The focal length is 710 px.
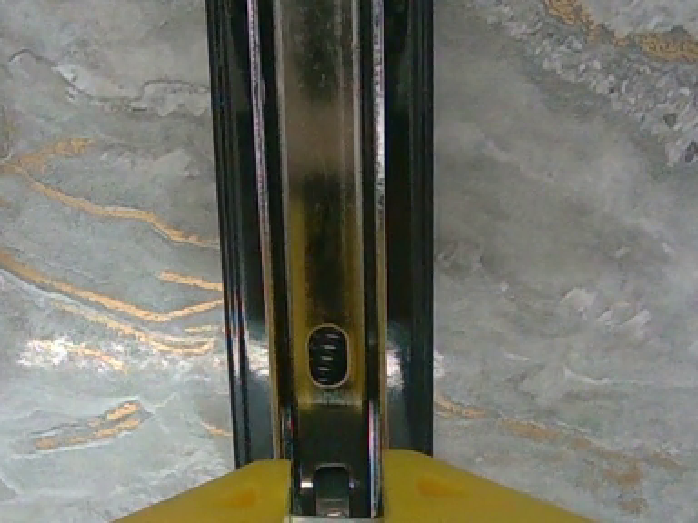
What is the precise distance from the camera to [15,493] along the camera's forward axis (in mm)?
143

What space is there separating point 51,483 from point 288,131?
0.096 meters

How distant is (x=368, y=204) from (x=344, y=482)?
39mm

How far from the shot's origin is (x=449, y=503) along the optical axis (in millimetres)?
78

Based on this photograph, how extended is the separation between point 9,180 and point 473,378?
89 mm

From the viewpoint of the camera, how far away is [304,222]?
9.1cm

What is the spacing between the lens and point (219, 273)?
125 mm

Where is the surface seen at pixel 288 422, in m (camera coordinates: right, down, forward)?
(-0.008, 0.022, 0.098)

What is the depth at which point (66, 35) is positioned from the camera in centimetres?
11.0

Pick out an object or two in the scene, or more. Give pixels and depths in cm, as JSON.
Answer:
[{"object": "dark stapler", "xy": [328, 153], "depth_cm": 8.9}]

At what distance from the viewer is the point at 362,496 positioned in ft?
0.329

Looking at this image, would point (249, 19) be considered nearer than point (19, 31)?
Yes

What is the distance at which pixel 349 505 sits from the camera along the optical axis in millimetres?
101

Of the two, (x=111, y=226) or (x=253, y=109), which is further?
(x=111, y=226)

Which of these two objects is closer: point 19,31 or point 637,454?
point 19,31

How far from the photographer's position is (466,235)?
0.122 m

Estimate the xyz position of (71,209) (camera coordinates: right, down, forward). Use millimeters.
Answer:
(-48, -9, 120)

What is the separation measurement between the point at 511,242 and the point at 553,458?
4.6 centimetres
